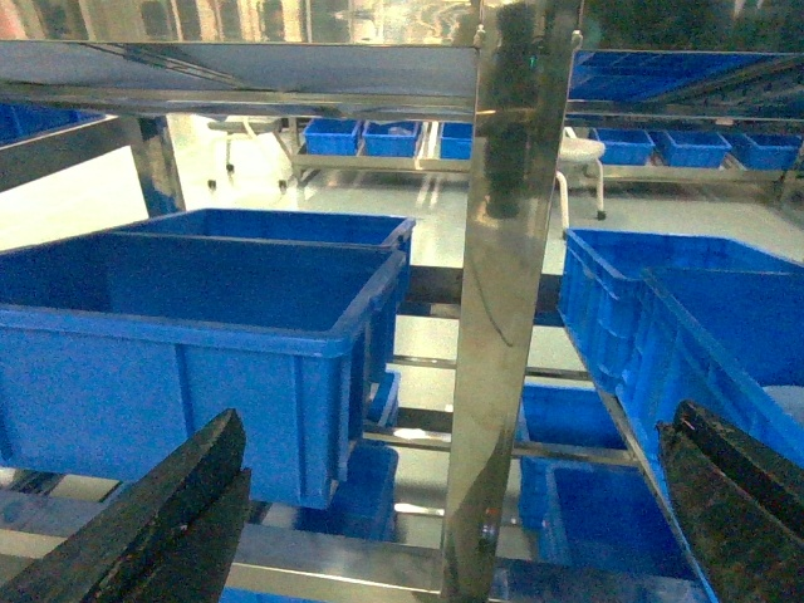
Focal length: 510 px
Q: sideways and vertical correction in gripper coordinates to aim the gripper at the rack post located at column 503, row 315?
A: right by 3.9 centimeters; down by 6.4 centimeters
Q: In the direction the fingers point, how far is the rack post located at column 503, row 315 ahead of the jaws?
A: 15.0 centimeters
